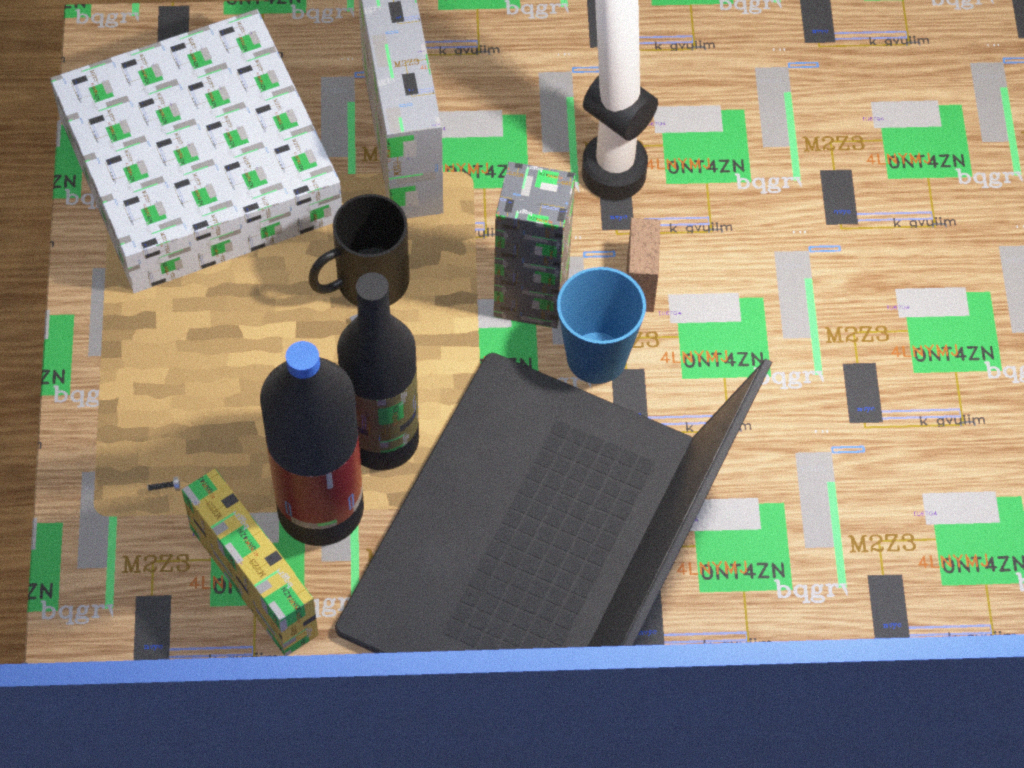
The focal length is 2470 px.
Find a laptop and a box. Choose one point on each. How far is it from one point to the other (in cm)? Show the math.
Laptop: at (538, 520), depth ≈ 248.1 cm
Box: at (250, 562), depth ≈ 236.7 cm
Difference across the image ≈ 28.0 cm
Depth difference = 248.1 - 236.7 = 11.4 cm
Distance = √(difference across the image² + depth difference²) = √(28.0² + 11.4²) = 30.2 cm
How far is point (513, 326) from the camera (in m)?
2.603
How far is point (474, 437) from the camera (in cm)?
252.5
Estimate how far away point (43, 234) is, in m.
3.629
